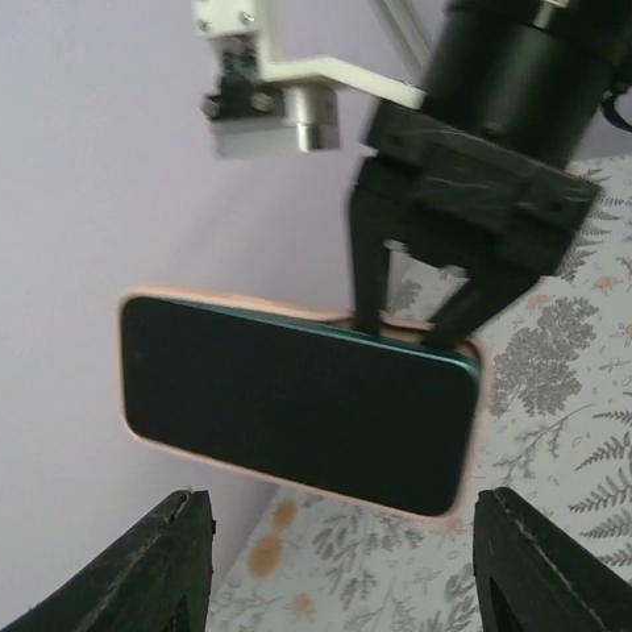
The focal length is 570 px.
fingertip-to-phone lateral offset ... Left: 10 millimetres
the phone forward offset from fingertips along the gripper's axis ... 112 millimetres
